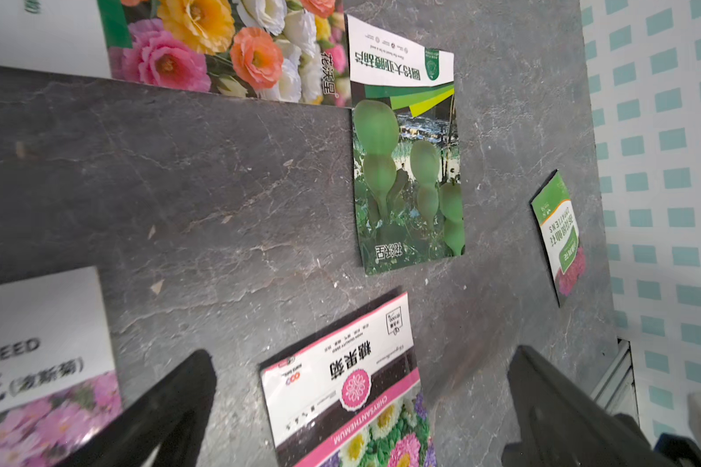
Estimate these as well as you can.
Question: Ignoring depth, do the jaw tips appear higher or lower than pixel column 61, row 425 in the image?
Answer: In the image, the jaw tips appear higher than pixel column 61, row 425.

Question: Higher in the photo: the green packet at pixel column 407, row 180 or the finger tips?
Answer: In the photo, the green packet at pixel column 407, row 180 appears higher than the finger tips.

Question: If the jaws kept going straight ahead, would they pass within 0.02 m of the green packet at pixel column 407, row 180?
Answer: nope

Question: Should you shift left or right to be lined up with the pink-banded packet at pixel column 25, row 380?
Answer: Left, that's it.

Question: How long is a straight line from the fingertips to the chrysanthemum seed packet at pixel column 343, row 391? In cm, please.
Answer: The fingertips are 11.8 cm from the chrysanthemum seed packet at pixel column 343, row 391.

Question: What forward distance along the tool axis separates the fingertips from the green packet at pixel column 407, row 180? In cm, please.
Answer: Roughly 16.1 cm ahead of the tips.

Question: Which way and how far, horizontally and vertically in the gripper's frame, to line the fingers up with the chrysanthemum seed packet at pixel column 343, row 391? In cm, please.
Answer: Aligning the claw with the chrysanthemum seed packet at pixel column 343, row 391 in the end effector's frame takes 1.1 cm to the left and 10.2 cm down.

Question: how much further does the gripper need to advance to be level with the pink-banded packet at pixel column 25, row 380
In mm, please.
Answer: Still 8 mm.

